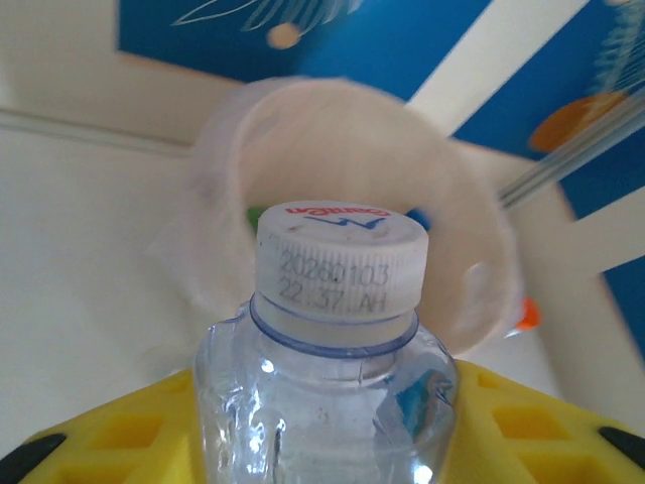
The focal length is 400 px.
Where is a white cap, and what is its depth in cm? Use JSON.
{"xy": [341, 264], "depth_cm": 7.3}
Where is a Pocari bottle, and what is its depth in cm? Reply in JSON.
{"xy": [326, 385], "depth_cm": 7.6}
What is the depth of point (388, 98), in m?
0.387
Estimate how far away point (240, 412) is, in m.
0.077
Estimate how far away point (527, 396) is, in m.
0.074
